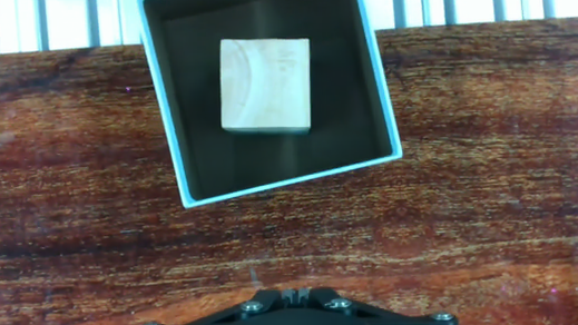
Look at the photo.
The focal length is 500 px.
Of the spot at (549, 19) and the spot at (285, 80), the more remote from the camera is the spot at (549, 19).
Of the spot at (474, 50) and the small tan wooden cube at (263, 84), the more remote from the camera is the spot at (474, 50).
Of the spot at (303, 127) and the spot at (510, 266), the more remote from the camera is the spot at (510, 266).
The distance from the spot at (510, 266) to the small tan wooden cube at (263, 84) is 24.4 cm.
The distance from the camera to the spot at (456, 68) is 40.1 cm.
